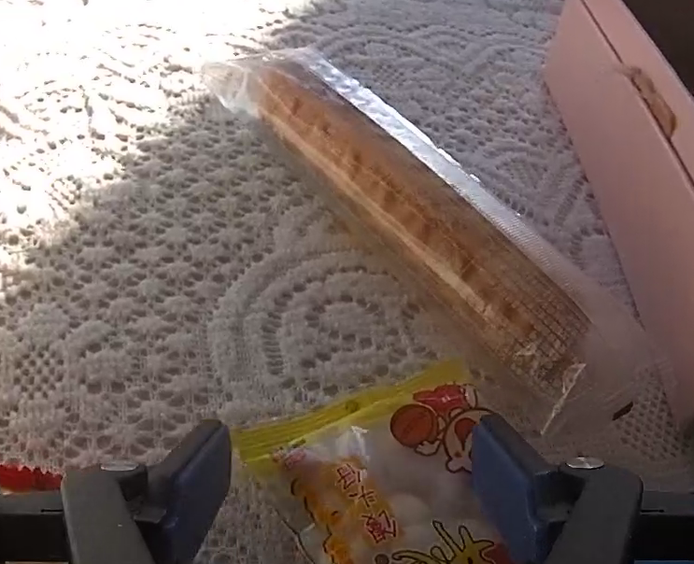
Of the spot at pixel column 378, row 246 and the spot at pixel column 484, row 110, the one nearer the lens is the spot at pixel column 378, row 246.
Of the spot at pixel column 369, row 140 and the spot at pixel column 418, row 18, the more remote from the camera is the spot at pixel column 418, row 18.
The real-world distance between the spot at pixel column 369, row 140 and the spot at pixel column 378, row 246 is approximately 1.4 in.
